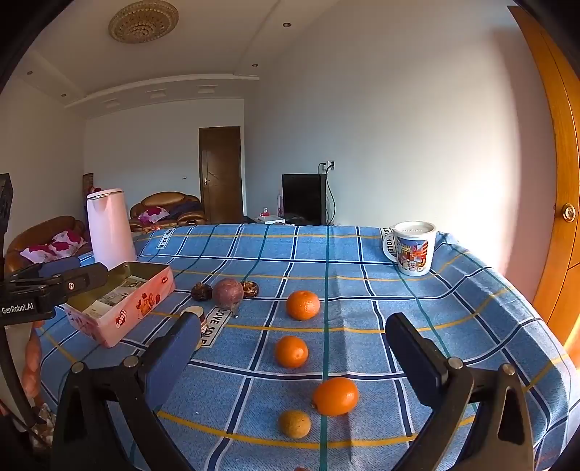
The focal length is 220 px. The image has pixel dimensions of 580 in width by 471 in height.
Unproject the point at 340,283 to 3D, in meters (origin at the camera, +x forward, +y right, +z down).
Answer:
(0.395, 0.086, 0.060)

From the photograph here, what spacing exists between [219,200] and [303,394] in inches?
181.31

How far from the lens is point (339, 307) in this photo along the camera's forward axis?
1.055 feet

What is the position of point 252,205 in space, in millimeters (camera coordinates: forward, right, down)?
(4187, -770, -842)

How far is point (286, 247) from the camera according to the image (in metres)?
0.53

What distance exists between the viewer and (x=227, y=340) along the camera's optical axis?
256 millimetres

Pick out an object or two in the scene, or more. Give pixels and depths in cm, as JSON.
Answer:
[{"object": "purple passion fruit", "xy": [227, 292], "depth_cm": 30.6}, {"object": "small yellowish fruit", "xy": [294, 424], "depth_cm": 13.5}, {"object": "dark shrivelled fruit", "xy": [201, 292], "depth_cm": 34.2}]

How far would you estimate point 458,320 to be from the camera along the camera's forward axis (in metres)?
0.25

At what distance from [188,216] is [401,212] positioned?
10.027ft

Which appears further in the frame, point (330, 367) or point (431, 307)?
point (431, 307)

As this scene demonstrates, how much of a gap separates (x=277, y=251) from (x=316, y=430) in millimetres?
413

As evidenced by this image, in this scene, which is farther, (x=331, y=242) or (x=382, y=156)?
(x=382, y=156)

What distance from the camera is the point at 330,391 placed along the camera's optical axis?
0.515 ft

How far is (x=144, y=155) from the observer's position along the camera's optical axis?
3.29 m

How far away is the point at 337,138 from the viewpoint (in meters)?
1.65

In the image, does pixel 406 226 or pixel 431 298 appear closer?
pixel 431 298

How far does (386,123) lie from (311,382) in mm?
1478

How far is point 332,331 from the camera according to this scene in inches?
10.53
